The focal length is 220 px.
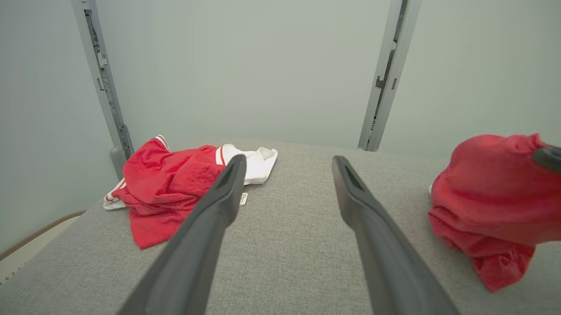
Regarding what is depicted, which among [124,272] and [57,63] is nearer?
[124,272]

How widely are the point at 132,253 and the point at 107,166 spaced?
58.2 cm

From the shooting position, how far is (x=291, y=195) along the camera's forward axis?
32.3 centimetres

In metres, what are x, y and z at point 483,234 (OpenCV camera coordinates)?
(0.210, 0.087, 0.211)

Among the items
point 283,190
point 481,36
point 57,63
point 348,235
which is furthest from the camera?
point 481,36

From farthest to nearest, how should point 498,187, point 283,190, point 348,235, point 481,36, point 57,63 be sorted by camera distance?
1. point 481,36
2. point 57,63
3. point 283,190
4. point 348,235
5. point 498,187

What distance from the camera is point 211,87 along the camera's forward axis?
0.765 meters

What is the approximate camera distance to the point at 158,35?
70.6cm

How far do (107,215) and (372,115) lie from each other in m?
0.746

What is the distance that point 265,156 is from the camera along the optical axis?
39.5 centimetres

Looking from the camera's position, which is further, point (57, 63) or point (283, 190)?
point (57, 63)

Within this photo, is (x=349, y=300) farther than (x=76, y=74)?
No

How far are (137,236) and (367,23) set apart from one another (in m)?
0.737

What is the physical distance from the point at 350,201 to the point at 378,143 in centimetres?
77.0

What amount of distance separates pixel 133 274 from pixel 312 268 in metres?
0.188

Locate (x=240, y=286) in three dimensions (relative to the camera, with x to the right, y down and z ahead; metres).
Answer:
(-0.040, 0.136, 0.210)

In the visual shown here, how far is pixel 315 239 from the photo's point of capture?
0.842ft

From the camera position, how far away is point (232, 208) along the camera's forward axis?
3.24 inches

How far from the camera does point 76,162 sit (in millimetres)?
568

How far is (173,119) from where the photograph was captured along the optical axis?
845 millimetres

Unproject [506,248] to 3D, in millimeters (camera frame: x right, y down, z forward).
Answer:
(233, 101, 206)

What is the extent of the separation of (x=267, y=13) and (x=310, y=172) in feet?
1.740

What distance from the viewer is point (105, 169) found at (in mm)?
662
